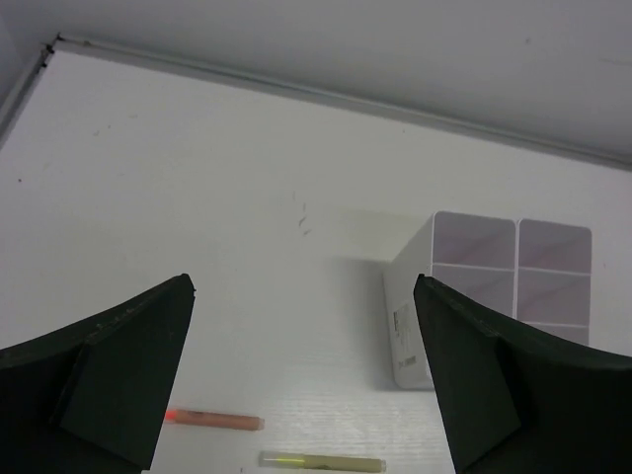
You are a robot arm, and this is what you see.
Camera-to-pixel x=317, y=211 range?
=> 0.502 m
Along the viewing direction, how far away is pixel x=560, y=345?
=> 0.081 m
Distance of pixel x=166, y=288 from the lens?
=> 0.129 m
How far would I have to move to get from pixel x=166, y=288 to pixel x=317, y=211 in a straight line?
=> 0.379 m
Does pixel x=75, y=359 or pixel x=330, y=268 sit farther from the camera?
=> Pixel x=330, y=268
